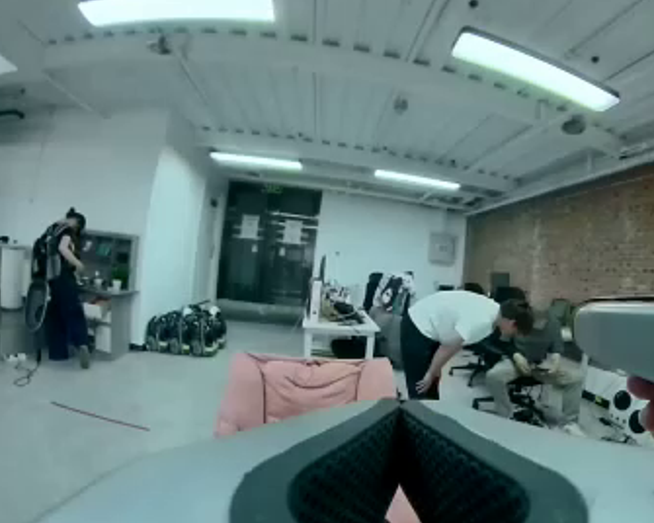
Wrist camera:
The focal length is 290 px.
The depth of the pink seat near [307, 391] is 1.08 m.
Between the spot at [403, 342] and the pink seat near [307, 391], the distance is 1.07 m.
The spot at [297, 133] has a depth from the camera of 3.76 m.
